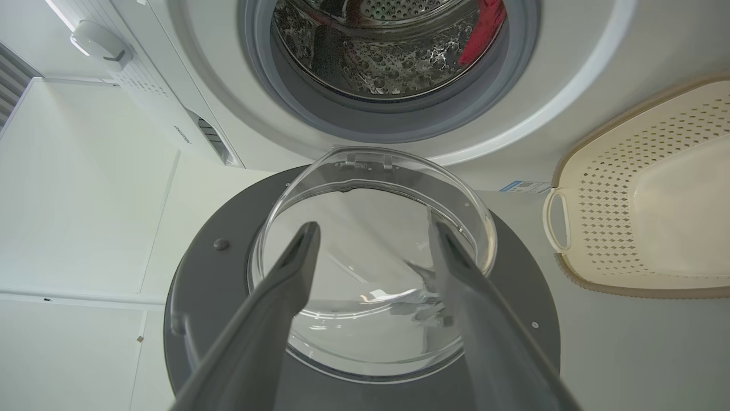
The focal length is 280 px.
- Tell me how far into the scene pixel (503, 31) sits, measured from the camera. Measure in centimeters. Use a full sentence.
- As far as I can tell, pixel (503, 31) is 30.0 cm from the camera.
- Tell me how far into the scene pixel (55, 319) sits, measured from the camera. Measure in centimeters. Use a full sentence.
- As far as I can tell, pixel (55, 319) is 58.5 cm from the camera.
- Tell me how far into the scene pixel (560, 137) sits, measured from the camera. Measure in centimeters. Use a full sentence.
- As far as I can tell, pixel (560, 137) is 40.9 cm from the camera.
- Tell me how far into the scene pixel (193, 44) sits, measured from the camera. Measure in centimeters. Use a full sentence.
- As far as I can tell, pixel (193, 44) is 26.5 cm from the camera.
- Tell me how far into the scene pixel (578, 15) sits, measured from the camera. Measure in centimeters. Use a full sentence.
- As far as I can tell, pixel (578, 15) is 25.8 cm from the camera.
